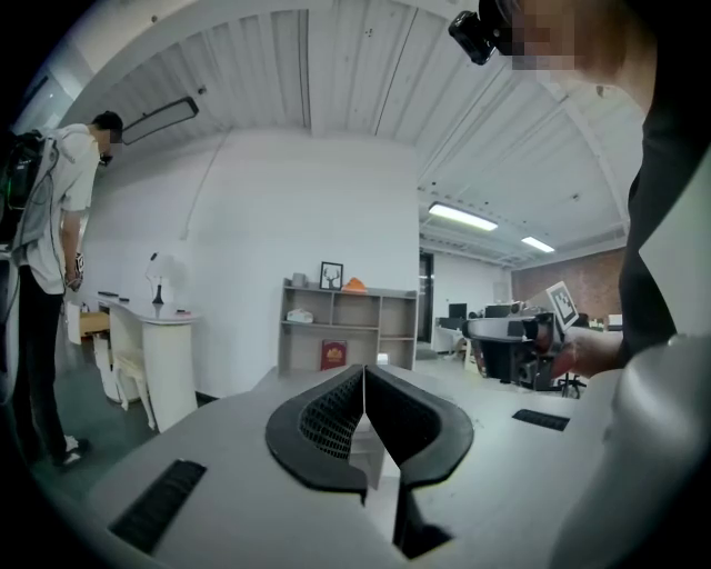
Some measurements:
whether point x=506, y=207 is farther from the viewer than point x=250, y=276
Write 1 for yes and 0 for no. 1
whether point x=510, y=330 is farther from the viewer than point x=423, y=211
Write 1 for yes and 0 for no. 0
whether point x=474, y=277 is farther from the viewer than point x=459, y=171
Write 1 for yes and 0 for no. 1
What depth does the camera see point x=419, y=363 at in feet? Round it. Around 11 feet
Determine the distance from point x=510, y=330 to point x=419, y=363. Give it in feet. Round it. Around 12 feet
